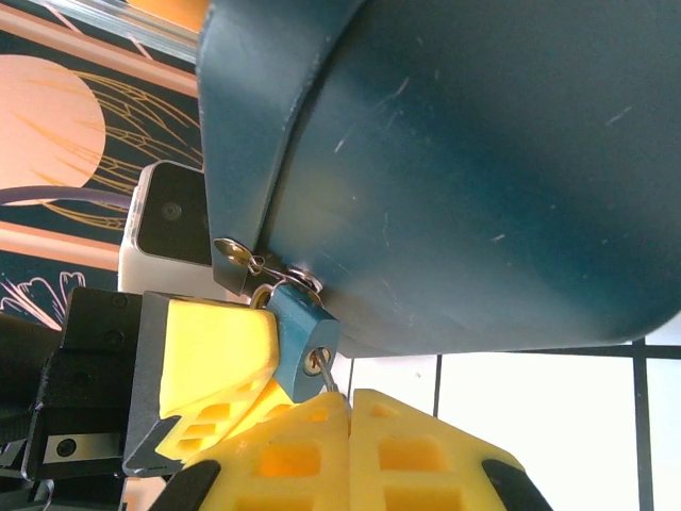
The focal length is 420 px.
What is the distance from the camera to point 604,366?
0.458 feet

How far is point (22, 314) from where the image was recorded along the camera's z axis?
24.57 inches

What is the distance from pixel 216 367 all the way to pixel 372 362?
0.583 feet

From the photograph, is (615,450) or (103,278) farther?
(103,278)

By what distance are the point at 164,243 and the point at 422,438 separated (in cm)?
14.8

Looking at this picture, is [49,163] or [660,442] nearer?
[660,442]

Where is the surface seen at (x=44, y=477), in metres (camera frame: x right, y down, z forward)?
(-0.102, 0.075, 0.144)

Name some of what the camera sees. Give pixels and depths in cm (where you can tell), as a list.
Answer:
- hasp [253, 264]: 12.2 cm
- thin silver key [328, 379]: 11.0 cm
- box [480, 160]
- padlock [304, 333]: 10.6 cm

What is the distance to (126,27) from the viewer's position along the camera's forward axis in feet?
2.424

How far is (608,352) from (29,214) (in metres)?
0.776

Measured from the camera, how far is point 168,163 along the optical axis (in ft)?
0.586

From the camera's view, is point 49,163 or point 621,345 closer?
point 621,345

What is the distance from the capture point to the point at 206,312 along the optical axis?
0.122 metres

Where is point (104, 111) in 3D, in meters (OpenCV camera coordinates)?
(-0.407, -0.257, 0.719)

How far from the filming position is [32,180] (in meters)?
0.659

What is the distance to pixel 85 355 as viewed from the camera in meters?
0.154

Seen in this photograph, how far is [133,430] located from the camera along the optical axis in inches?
5.11

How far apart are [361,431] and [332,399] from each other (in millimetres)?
15
